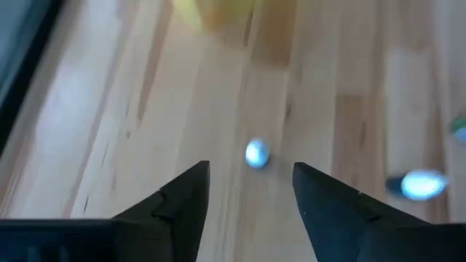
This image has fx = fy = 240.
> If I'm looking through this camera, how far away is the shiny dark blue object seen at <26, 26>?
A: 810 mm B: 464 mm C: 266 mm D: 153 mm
C
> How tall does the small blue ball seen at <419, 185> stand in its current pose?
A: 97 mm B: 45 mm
B
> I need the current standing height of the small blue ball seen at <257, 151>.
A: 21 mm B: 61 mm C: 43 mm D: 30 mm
C
